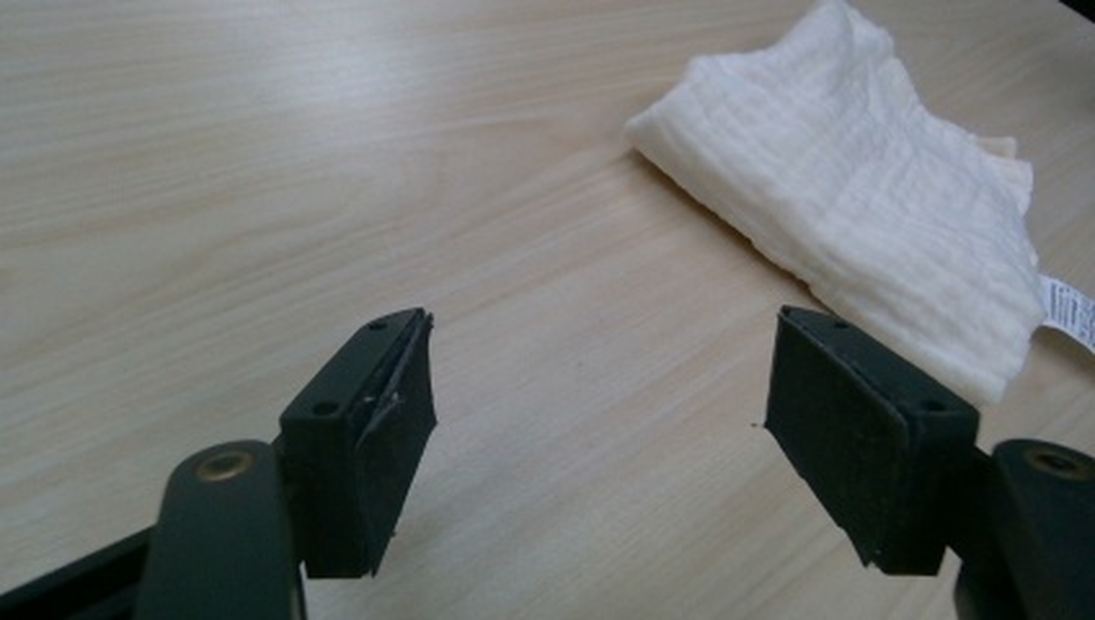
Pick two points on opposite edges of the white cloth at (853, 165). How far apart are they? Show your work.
True size ~ 15.3 cm
Edge pixels: (719, 56), (1041, 319)
Size in pixels = sqrt((1041 - 719)**2 + (319 - 56)**2) = 416 px
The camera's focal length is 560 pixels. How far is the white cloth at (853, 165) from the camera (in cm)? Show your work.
Depth = focal length * true size / size in pixels = 560 * 15.3 / 416 = 20.6 cm
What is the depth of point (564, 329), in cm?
17.7
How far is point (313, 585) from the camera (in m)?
0.125
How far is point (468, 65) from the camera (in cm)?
23.5
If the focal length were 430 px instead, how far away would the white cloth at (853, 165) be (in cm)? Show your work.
Depth = focal length * true size / size in pixels = 430 * 15.3 / 416 = 15.8 cm
